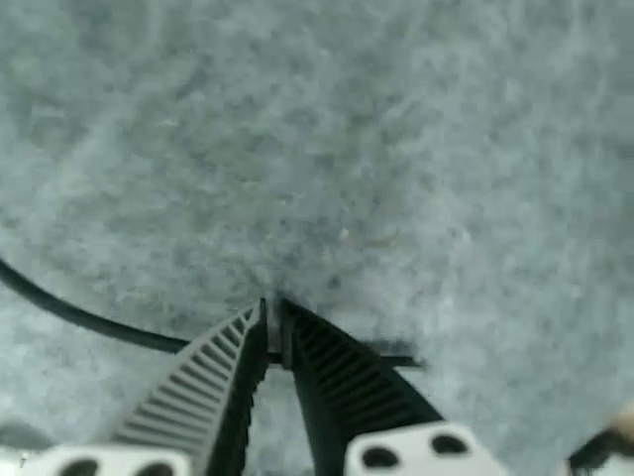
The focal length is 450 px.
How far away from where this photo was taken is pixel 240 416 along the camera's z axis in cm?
10.9

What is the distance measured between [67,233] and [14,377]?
0.043m

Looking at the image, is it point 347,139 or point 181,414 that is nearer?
point 181,414

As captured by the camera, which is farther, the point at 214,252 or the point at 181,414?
the point at 214,252

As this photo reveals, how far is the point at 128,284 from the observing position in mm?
145

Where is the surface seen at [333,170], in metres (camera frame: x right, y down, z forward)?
(0.005, -0.021, 0.137)

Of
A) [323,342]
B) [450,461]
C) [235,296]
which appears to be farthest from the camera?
[235,296]

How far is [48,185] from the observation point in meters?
0.133

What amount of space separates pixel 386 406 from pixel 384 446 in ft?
0.055

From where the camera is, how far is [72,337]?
0.460ft

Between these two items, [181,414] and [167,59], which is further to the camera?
[167,59]

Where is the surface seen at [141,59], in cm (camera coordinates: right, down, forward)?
(-4.9, -5.0, 12.5)

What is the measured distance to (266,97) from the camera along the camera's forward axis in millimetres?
130

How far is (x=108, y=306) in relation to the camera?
14.6 cm

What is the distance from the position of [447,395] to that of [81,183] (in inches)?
5.25

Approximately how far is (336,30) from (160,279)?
0.092 metres

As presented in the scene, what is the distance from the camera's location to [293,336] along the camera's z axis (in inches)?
5.11

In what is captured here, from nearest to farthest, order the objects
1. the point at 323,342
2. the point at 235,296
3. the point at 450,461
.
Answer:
the point at 450,461, the point at 323,342, the point at 235,296

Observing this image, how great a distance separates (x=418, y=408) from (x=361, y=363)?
0.020m

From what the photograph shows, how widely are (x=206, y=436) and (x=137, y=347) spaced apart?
64 mm

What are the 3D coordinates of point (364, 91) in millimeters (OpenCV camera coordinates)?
(13, -40, 121)

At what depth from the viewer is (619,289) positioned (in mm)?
125

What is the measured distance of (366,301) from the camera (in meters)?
0.144
